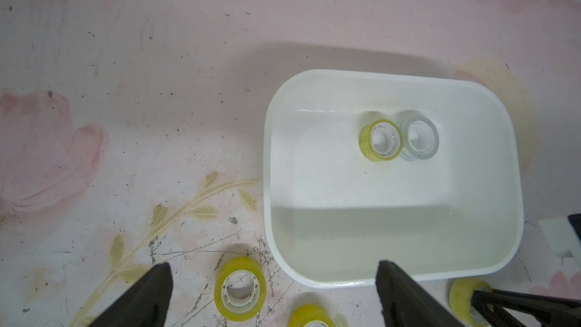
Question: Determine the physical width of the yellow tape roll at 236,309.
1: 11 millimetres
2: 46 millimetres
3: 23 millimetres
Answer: 2

